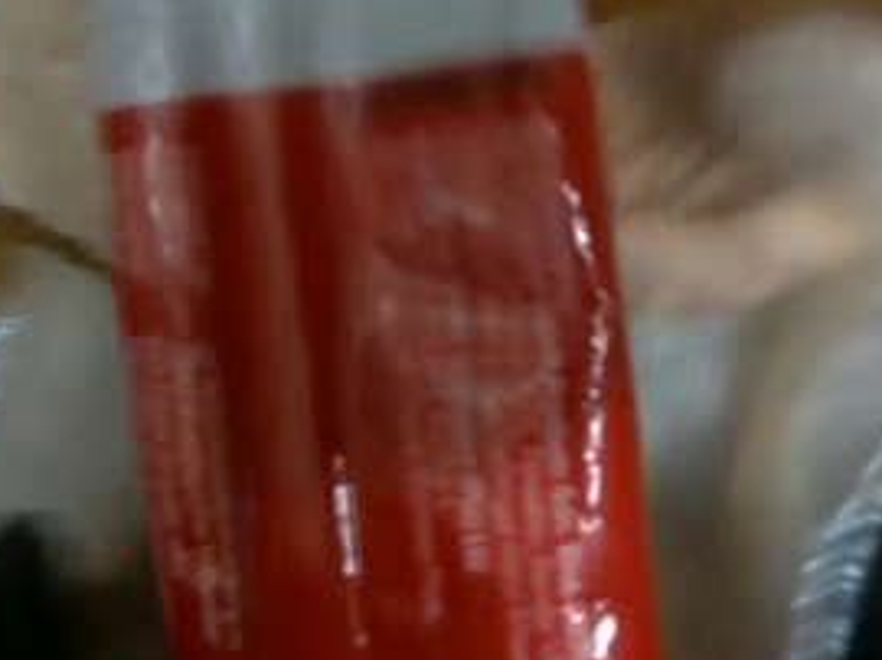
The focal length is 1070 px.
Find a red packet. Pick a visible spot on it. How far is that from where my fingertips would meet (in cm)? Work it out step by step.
Where the fingertips would meet: at (416, 571), depth ≈ 9.5 cm
Red packet: at (360, 259), depth ≈ 6.7 cm
Ahead = object depth - fingertip depth = 6.7 - 9.5 = -2.8 cm
Right of the fingertips ≈ -0.3 cm
Down from the fingertips ≈ -3.0 cm
Total distance = √(ahead² + right² + down²) = √((-2.8)² + (-0.3)² + (-3.0)²) = 4.1 cm
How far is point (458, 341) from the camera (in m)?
0.07
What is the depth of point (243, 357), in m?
0.07
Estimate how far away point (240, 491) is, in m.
0.07
